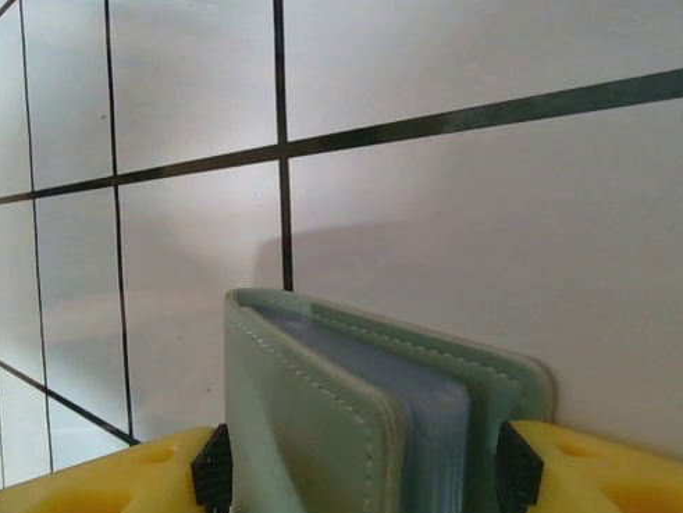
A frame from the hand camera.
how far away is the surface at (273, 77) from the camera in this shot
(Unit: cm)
I'd say 13.7cm.
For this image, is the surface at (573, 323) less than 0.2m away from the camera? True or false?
true
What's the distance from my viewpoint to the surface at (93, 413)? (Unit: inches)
Close to 9.5in.
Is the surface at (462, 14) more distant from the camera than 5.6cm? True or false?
true
